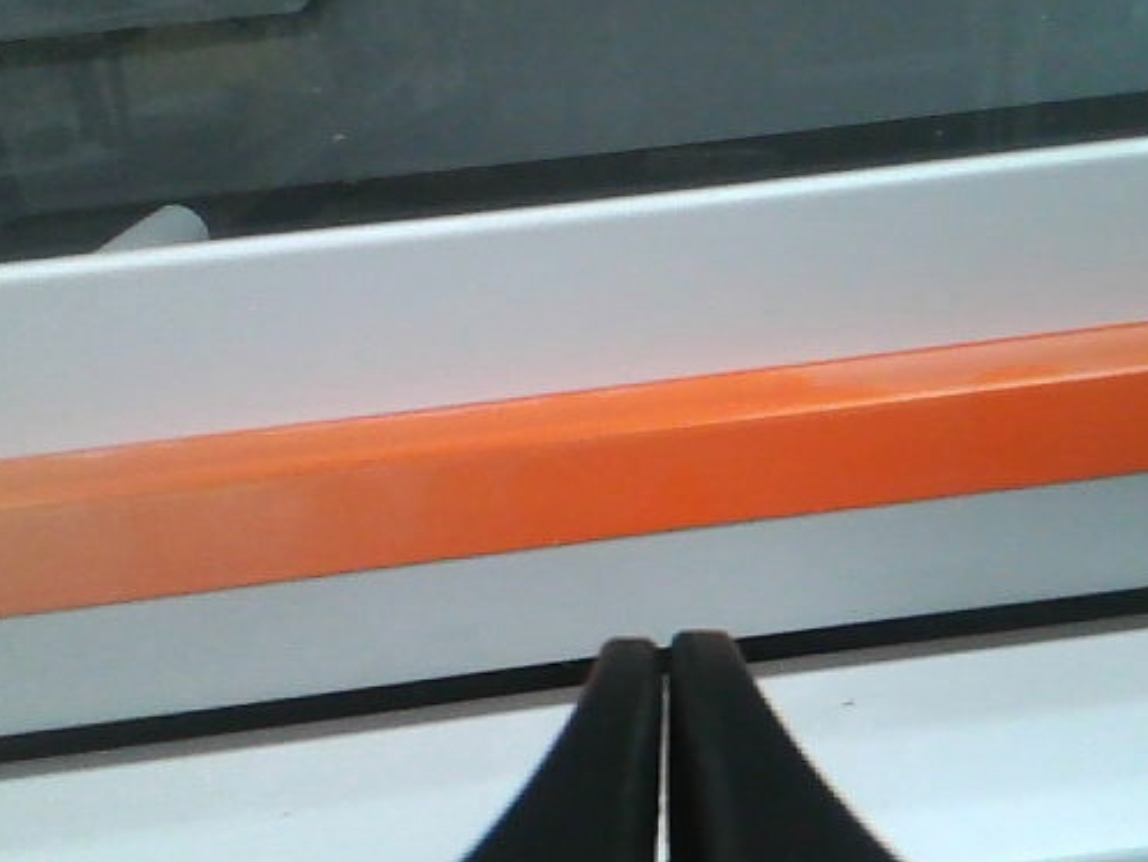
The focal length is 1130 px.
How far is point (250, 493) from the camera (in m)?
0.201
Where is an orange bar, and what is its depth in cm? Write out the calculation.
Position in the image: (185, 516)
Opposite edges: (681, 382), (699, 526)
Size in pixels = √((699 - 681)² + (526 - 382)²) = 145 px
Actual size ≈ 2.8 cm
Depth = focal length × actual size / size in pixels = 1130 × 2.8 / 145 = 21.8 cm
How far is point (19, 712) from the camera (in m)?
0.232
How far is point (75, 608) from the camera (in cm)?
20.5
